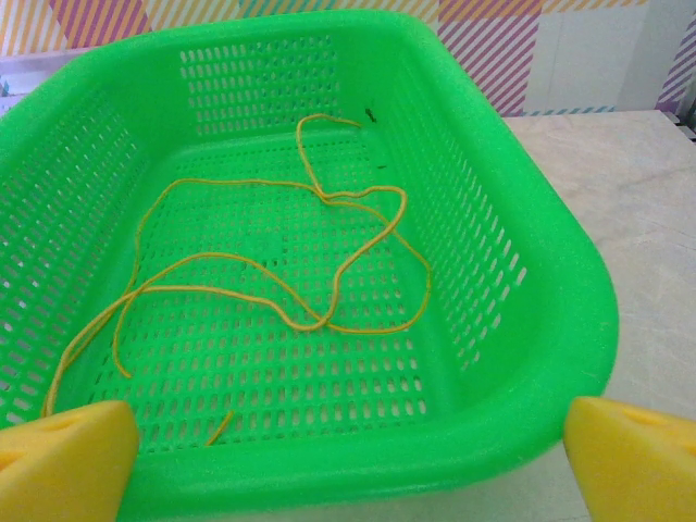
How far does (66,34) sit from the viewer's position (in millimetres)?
405

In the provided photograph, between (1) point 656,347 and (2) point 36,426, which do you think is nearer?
(2) point 36,426

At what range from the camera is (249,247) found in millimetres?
289

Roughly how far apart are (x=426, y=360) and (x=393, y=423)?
36 millimetres

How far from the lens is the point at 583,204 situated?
0.975 feet

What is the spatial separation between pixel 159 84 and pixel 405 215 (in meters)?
0.239

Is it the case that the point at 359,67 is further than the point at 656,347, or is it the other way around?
the point at 359,67

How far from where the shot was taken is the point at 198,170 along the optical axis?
36.8cm

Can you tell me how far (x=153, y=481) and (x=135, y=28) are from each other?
43.3 centimetres

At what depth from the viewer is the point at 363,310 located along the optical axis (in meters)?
0.241

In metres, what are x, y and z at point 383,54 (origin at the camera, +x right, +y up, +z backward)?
(0.032, 0.167, -0.341)

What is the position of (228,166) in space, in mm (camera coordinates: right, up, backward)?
(-99, 83, -369)

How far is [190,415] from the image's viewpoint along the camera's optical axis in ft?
0.668

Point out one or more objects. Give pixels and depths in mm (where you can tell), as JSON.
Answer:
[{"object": "orange-yellow cable", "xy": [326, 197]}, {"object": "green basket", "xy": [545, 272], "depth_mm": 131}]

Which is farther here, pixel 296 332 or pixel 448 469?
pixel 296 332

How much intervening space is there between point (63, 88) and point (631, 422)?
35.0 centimetres

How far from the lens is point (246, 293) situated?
25.9 centimetres

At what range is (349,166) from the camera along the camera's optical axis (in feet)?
1.151
